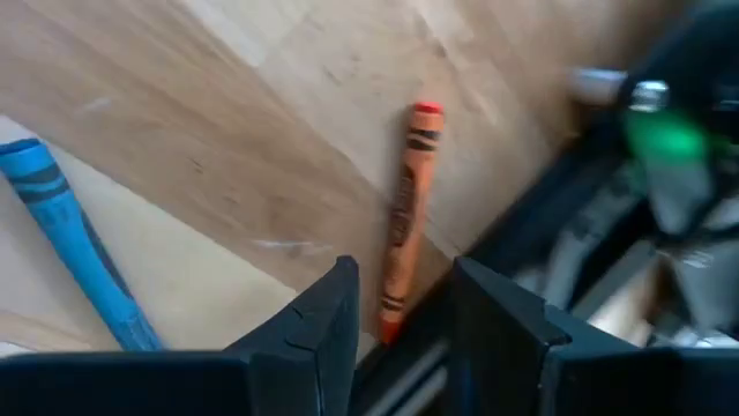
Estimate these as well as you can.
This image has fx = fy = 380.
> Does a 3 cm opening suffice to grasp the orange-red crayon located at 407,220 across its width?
yep
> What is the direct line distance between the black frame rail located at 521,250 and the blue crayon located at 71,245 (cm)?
roughly 14.1 cm
